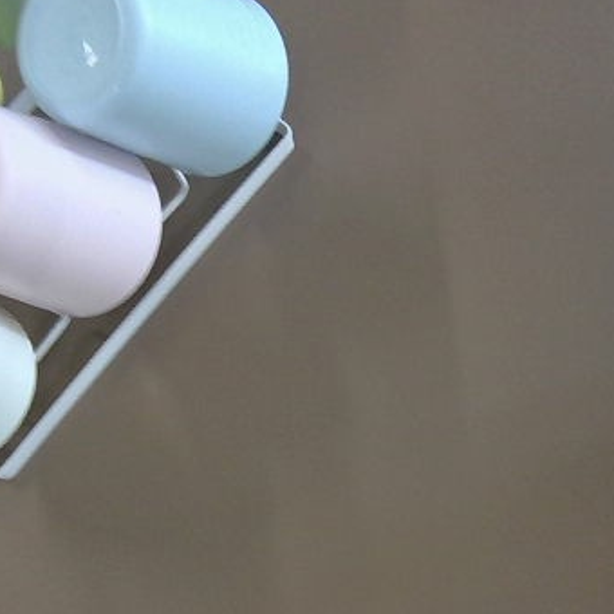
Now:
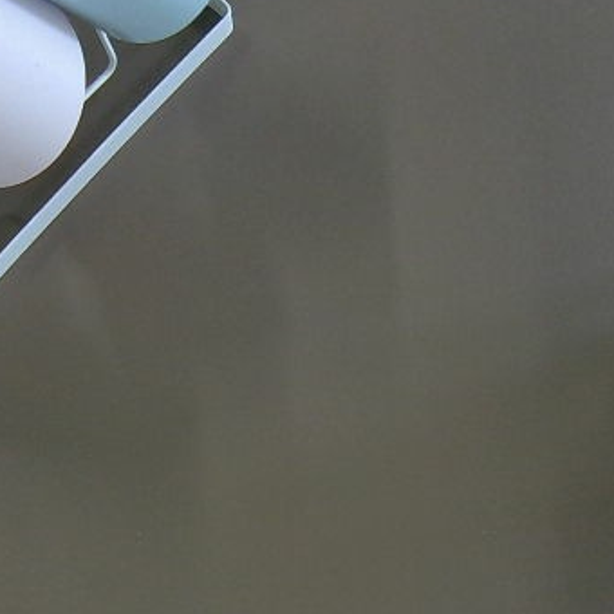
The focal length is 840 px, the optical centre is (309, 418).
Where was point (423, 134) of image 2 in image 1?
[477, 228]
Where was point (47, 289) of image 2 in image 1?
[131, 398]
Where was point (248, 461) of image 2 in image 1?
[325, 552]
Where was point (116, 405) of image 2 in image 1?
[198, 504]
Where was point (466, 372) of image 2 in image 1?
[534, 455]
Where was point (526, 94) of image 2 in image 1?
[575, 182]
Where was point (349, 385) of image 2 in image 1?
[419, 474]
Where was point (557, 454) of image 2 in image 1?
out of view
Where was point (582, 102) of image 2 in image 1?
out of view
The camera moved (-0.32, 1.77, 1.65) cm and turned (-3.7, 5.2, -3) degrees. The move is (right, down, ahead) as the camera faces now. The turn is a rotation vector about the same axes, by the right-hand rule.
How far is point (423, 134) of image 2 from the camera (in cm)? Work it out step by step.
Match in image 1: (477, 228)
Lens distortion: small
With the camera's turn undone = (477, 228) rotated by (3.7, -5.2, 3) degrees = (412, 180)
Parallax in y = 180 - 134 = 46 px
Pixels from centre = 180 - 418 = -238 px
Depth = (focal length × move down - pixels from centre × move ahead) / parallax = (840 × 1.77 - (-238) × 1.65) / 46 = (1486.8 - (-392.7)) / 46 = 1879.5 / 46 = 40.9 cm
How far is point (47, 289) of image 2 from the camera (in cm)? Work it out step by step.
Match in image 1: (131, 398)
Lens distortion: small
With the camera's turn undone = (131, 398) rotated by (3.7, -5.2, 3) degrees = (51, 331)
Parallax in y = 331 - 289 = 42 px
Pixels from centre = 331 - 418 = -87 px
Depth = (focal length × move down - pixels from centre × move ahead) / parallax = (840 × 1.77 - (-87) × 1.65) / 42 = (1486.8 - (-143.55)) / 42 = 1630.35 / 42 = 38.8 cm
